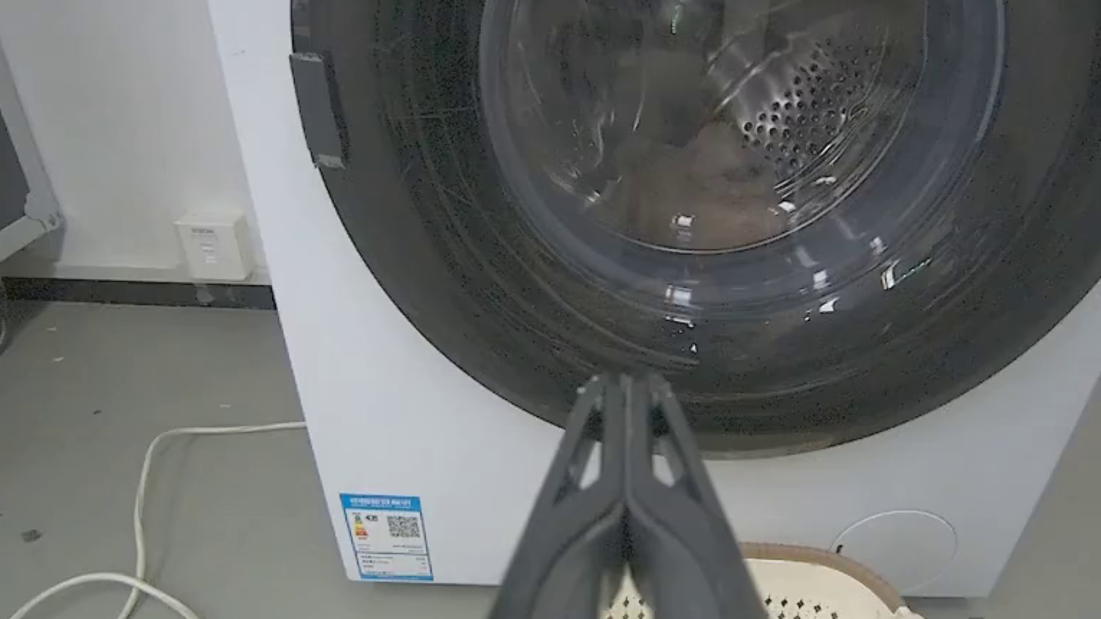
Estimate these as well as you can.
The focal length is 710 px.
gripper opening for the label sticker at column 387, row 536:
6.7 centimetres.
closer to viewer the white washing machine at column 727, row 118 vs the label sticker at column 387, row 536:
The white washing machine.
